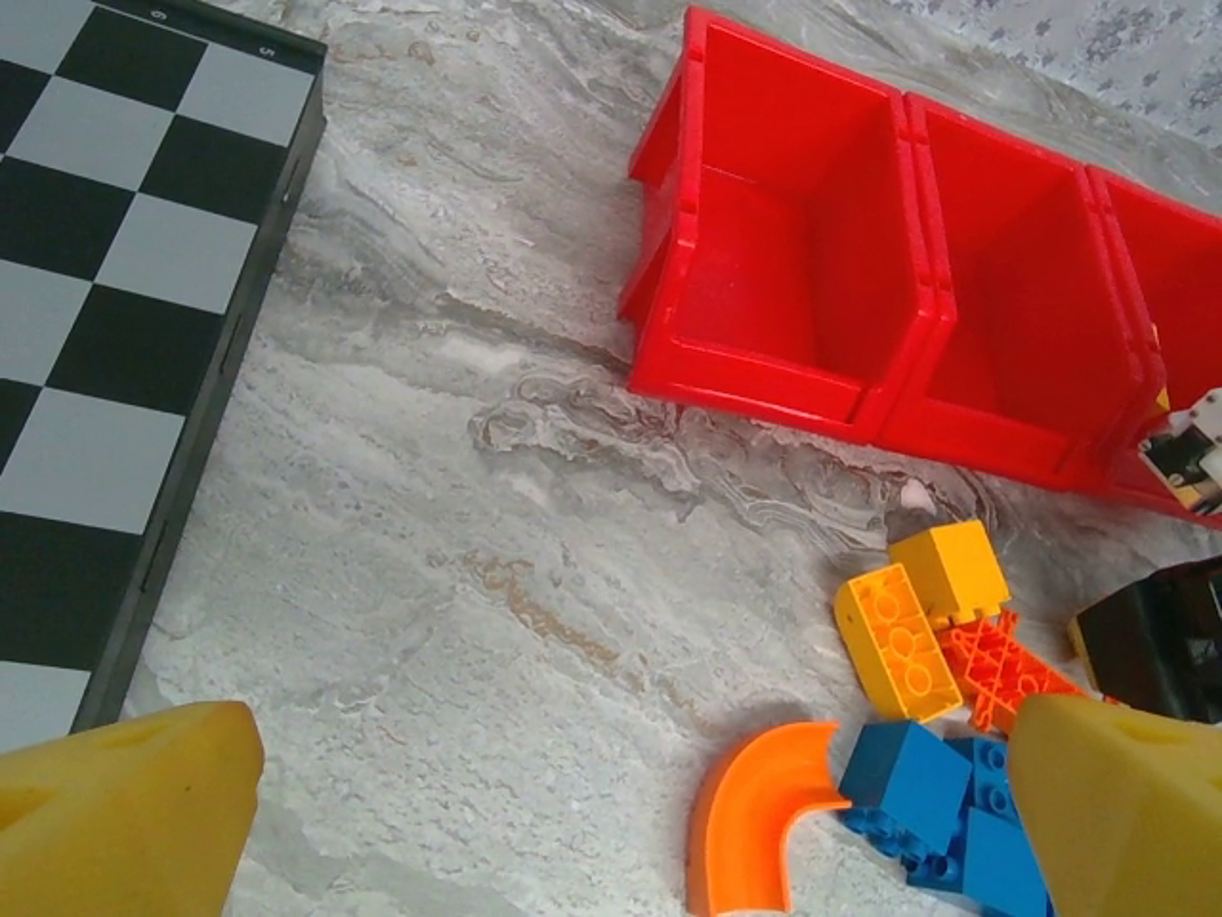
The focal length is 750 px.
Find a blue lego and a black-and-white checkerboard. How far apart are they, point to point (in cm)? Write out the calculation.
Blue lego: at (905, 778), depth ~ 28.3 cm
Black-and-white checkerboard: at (163, 123), depth ~ 27.3 cm
Offset across the image ~ 37.1 cm
Depth offset = 28.3 - 27.3 = 1.0 cm
Straight-line distance = sqrt(offset across the image**2 + depth offset**2) = sqrt(37.1**2 + 1.0**2) = 37.1 cm
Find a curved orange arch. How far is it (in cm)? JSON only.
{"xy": [774, 778], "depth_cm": 28.5}
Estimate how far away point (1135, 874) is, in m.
0.07
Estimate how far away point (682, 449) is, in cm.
34.4
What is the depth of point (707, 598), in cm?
31.9
